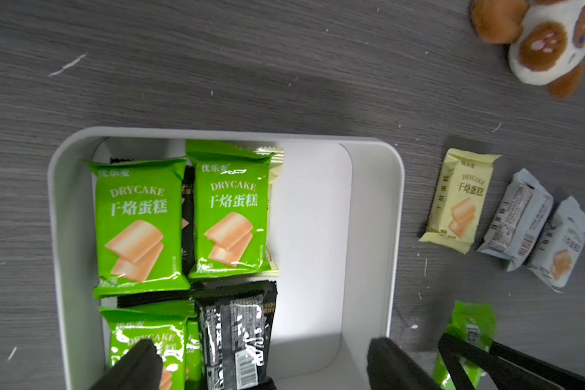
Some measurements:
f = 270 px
A person stands opposite the camera, facing it. Is 'reach right from the white packet at (511, 234)' the right advice for getting the green packet at (136, 187)?
yes
A pointer held at the white packet at (511, 234) should indicate the green packet at (136, 187). Which way in the image does it aim horizontally, right or left?
left
With +z pointing forward from the camera, does the pale yellow packet at (466, 168) have the greater z coordinate compared with the green packet at (136, 187)?
yes
Suppose the pale yellow packet at (466, 168) were placed in the green packet at (136, 187)'s spot. Would it appear larger in the camera image than it does now?
yes
